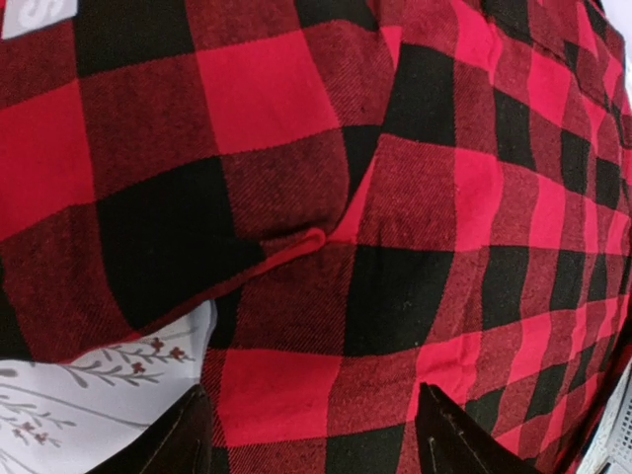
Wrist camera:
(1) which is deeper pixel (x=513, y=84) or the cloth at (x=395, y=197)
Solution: pixel (x=513, y=84)
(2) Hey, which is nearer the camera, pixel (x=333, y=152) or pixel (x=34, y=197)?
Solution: pixel (x=34, y=197)
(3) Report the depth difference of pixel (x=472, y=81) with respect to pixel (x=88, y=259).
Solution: approx. 54mm
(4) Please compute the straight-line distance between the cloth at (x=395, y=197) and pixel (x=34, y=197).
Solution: approx. 118mm
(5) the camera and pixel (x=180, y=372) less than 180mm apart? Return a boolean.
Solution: true
